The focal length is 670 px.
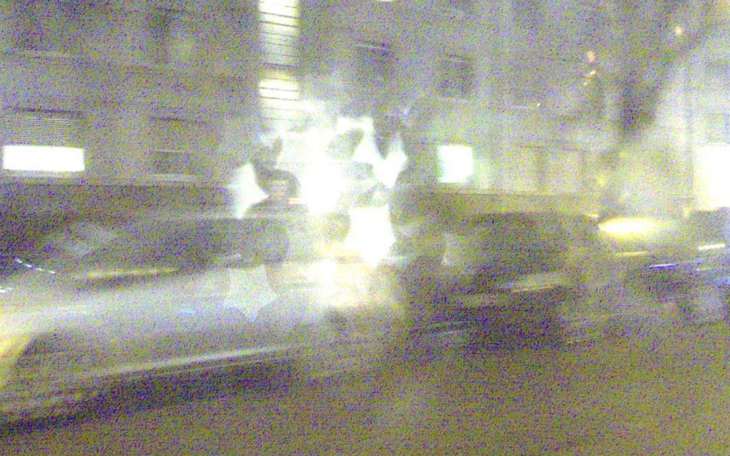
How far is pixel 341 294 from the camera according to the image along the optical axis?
5689 mm

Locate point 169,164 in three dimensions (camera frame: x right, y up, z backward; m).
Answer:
(-5.54, 1.73, -18.43)

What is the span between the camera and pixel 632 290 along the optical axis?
822 centimetres

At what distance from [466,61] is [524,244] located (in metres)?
18.3

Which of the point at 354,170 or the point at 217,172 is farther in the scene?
the point at 354,170

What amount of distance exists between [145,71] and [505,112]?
13.9m

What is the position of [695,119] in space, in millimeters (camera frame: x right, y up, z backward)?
(18715, 5970, -39234)

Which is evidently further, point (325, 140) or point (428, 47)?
point (428, 47)

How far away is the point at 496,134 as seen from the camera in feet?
83.6

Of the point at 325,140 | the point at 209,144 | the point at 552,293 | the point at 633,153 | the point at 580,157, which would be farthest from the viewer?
the point at 580,157

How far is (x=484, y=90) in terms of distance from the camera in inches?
991

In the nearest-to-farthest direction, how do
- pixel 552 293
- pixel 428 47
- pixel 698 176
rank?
pixel 552 293 < pixel 428 47 < pixel 698 176

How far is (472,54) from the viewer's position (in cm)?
2475

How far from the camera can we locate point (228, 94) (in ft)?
62.8

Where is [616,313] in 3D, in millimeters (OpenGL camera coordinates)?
(3288, -1065, -9150)

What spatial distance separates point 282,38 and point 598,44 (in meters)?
15.2

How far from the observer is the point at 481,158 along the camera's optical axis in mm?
25139

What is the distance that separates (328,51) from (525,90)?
10.5 metres

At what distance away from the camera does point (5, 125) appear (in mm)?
15758

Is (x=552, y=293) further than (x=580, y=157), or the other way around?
(x=580, y=157)

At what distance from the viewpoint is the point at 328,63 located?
2115cm

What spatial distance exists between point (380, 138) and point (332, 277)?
1487 centimetres

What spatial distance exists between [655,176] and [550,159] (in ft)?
23.1
